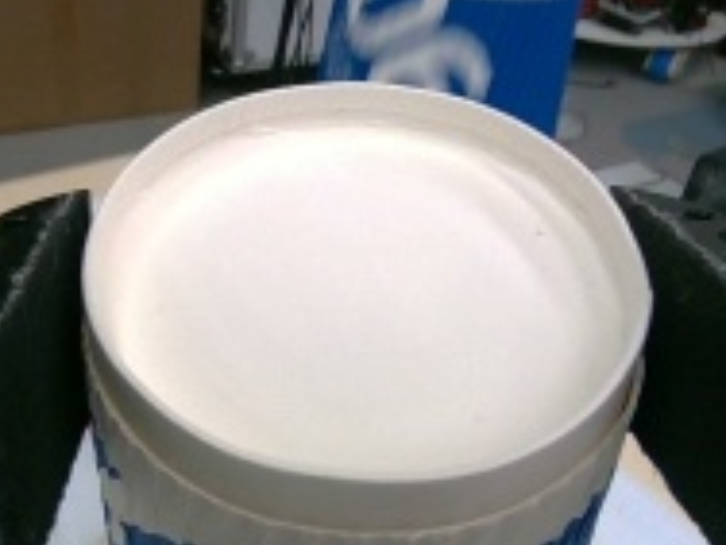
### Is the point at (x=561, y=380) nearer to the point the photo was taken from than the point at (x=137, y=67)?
Yes

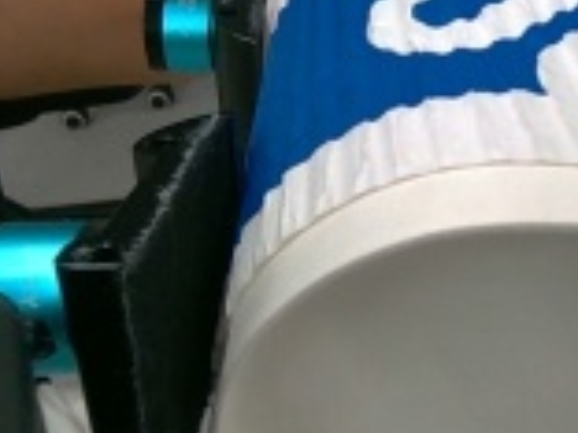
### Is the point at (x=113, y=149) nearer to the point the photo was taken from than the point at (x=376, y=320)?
No

